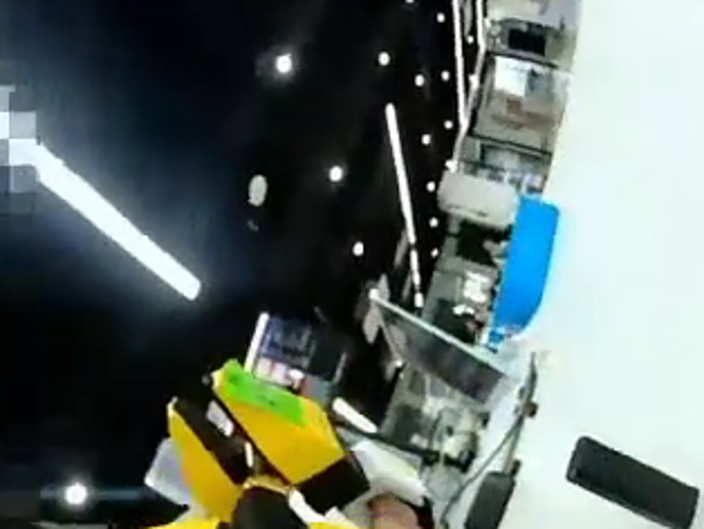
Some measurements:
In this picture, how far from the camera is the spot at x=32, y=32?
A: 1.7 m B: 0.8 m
A: 1.7 m

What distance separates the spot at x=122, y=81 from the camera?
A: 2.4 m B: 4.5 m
A: 2.4 m

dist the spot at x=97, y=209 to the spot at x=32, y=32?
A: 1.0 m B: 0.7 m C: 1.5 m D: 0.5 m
A: 1.0 m

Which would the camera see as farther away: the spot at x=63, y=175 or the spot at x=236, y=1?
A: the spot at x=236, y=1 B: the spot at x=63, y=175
A: the spot at x=236, y=1

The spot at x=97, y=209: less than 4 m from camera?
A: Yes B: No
A: Yes

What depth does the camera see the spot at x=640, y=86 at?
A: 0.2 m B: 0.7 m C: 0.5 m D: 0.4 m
C: 0.5 m

